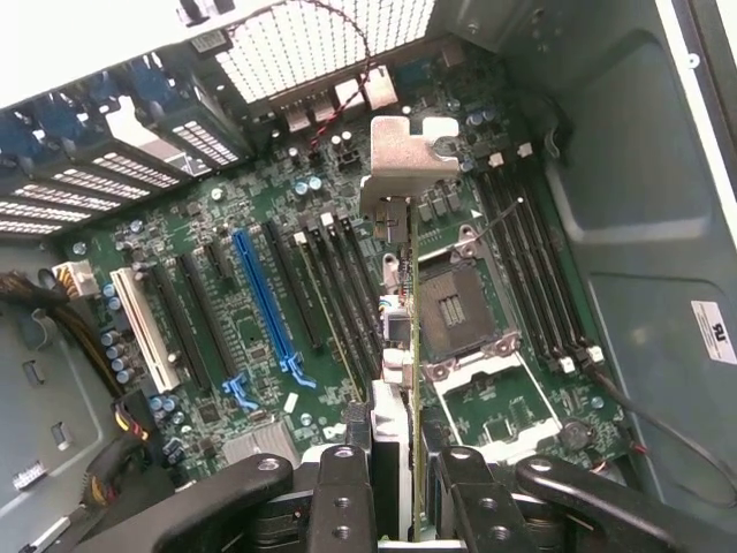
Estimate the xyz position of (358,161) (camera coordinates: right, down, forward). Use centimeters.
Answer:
(-0.6, -8.1, 30.4)

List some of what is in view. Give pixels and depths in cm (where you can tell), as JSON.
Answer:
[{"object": "gpu", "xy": [404, 172]}, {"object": "motherboard", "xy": [484, 404], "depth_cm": 31.6}]

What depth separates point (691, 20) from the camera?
0.519 feet

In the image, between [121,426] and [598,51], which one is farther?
[121,426]

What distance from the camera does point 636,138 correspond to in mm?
214

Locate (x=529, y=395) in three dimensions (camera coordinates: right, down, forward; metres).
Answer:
(0.113, 0.080, 0.317)

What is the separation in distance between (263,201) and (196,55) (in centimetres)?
13.7

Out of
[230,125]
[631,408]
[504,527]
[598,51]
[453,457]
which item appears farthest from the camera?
[631,408]

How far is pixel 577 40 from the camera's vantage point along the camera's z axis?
0.226 metres

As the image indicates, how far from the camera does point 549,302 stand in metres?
0.311

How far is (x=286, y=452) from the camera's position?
0.306 m

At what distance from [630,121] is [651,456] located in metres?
0.228

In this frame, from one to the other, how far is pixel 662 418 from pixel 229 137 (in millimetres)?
308

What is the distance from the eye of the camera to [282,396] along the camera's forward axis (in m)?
0.311

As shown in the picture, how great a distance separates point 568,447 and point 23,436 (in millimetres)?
330

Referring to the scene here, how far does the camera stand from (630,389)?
0.303 meters

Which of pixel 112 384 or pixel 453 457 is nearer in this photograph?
pixel 453 457

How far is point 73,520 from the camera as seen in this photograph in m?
0.234
